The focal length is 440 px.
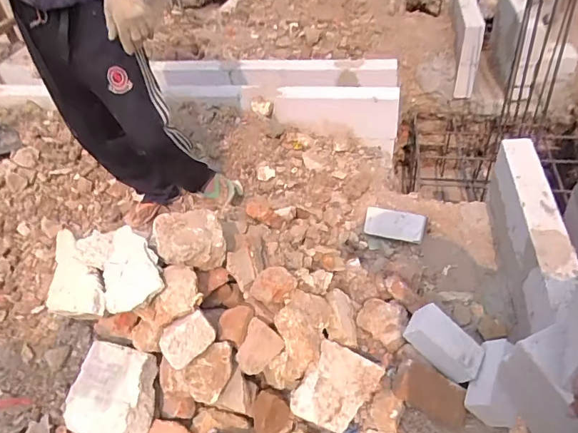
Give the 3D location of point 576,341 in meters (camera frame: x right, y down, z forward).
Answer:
(0.476, 0.207, 0.694)

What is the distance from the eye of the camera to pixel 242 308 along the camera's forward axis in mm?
1020

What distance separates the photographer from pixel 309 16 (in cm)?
240.6

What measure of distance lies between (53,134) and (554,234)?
170.0cm

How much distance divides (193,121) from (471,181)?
154.0cm

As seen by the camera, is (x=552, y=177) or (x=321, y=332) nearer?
(x=321, y=332)

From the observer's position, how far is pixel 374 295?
1.272 m

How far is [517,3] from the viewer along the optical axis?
2.078 metres

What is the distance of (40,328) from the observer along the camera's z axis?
1.123 metres

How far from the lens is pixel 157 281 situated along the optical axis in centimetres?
94.6

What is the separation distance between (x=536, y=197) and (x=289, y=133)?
0.947 metres

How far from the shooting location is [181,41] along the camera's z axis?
218.1 centimetres

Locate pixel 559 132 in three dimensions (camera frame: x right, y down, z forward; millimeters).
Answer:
(1281, -397, 2020)

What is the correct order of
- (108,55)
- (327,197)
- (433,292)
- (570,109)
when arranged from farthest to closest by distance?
(570,109) > (327,197) > (433,292) > (108,55)

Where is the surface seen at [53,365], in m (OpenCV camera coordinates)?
(-0.555, 0.354, 1.047)

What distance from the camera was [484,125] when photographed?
214.2 centimetres

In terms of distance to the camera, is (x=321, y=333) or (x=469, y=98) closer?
(x=321, y=333)

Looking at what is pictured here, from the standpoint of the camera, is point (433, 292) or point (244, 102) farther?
point (244, 102)

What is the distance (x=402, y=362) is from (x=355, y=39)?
5.388 ft

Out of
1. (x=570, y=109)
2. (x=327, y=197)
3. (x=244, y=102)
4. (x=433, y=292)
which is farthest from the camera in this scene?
(x=570, y=109)

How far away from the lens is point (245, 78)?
191.6 cm

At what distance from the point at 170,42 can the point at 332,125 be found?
3.164 ft

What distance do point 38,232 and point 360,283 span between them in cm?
105.7
